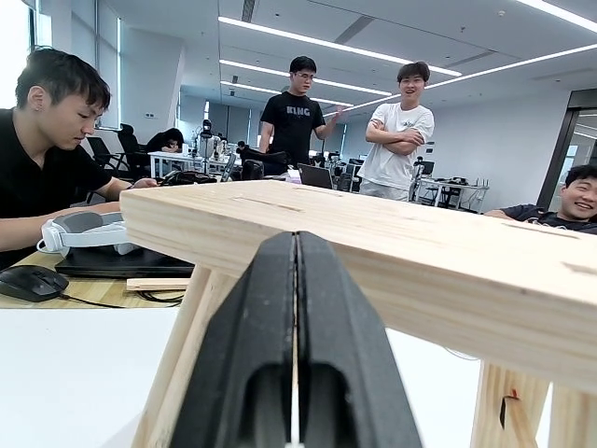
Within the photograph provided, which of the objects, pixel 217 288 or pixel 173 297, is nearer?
pixel 217 288

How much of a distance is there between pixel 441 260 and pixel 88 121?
38.96 inches

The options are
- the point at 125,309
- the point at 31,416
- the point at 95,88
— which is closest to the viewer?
the point at 31,416

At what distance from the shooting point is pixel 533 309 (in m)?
0.09

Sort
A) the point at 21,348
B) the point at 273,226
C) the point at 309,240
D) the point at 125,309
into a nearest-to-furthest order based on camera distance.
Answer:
the point at 309,240 < the point at 273,226 < the point at 21,348 < the point at 125,309

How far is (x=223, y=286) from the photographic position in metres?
0.16

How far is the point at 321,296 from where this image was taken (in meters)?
0.07

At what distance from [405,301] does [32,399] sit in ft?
1.21

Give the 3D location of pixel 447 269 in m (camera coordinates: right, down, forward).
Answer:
(0.049, 0.012, 0.093)

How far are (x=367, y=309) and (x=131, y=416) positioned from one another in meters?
0.31

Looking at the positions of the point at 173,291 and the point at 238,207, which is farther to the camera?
the point at 173,291

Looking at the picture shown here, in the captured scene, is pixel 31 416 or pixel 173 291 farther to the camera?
pixel 173 291

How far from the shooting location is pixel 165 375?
0.17 meters

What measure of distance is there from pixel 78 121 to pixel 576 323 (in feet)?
3.35

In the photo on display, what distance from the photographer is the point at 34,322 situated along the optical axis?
1.230ft

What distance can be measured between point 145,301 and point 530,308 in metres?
0.50

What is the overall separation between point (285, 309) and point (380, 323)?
2.1 centimetres

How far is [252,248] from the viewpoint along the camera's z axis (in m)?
0.13

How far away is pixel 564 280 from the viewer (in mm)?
93

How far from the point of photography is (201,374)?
5.3 cm

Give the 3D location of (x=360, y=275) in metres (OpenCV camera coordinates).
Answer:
(0.024, 0.017, 0.107)

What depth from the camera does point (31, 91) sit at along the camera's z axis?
0.70m

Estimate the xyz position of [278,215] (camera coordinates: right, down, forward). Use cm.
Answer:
(-0.9, -0.8, 14.1)
